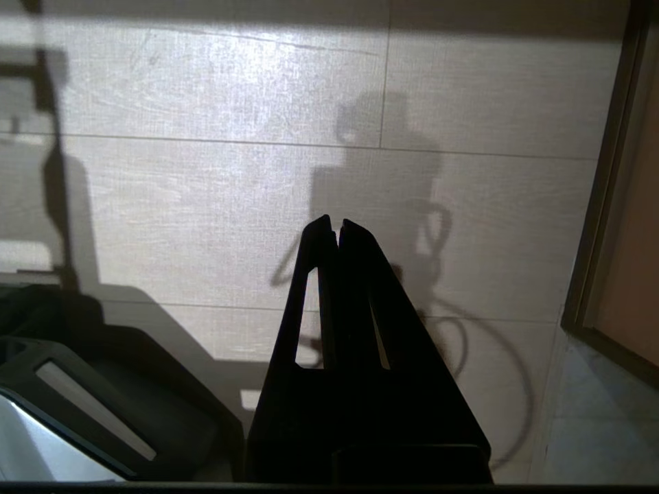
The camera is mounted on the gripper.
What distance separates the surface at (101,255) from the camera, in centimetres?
It's 51.1 cm away.
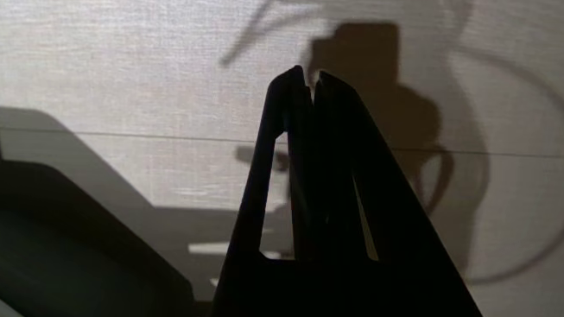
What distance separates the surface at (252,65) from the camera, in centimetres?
It's 46.4 cm away.
